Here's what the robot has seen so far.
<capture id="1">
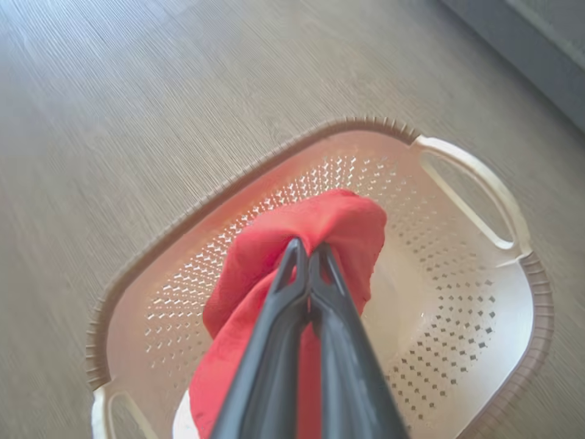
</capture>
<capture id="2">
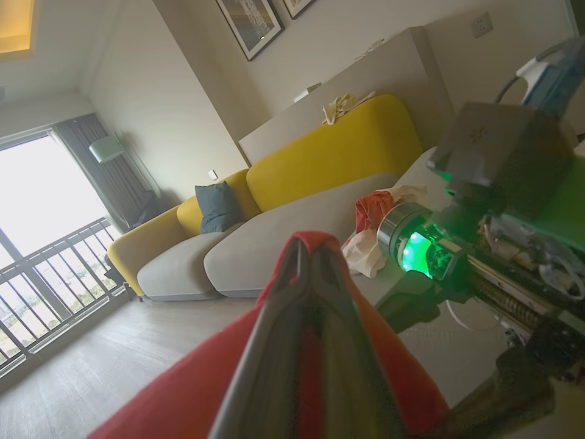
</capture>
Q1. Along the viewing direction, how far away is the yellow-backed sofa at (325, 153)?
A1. about 156.5 centimeters

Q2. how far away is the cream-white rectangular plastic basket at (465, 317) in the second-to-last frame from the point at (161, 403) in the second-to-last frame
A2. about 27.2 centimeters

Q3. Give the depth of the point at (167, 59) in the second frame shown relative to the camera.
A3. about 238.1 centimeters

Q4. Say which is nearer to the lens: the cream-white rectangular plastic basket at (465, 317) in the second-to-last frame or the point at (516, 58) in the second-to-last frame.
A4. the cream-white rectangular plastic basket at (465, 317) in the second-to-last frame

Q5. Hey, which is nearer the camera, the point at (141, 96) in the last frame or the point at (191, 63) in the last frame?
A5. the point at (191, 63) in the last frame

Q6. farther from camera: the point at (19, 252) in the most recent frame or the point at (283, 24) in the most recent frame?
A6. the point at (19, 252) in the most recent frame

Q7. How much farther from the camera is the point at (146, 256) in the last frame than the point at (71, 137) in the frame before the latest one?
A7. 231.7 centimeters

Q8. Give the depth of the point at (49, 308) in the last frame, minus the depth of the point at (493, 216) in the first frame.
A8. 273.6 centimeters

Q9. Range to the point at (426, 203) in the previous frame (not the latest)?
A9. about 26.1 centimeters

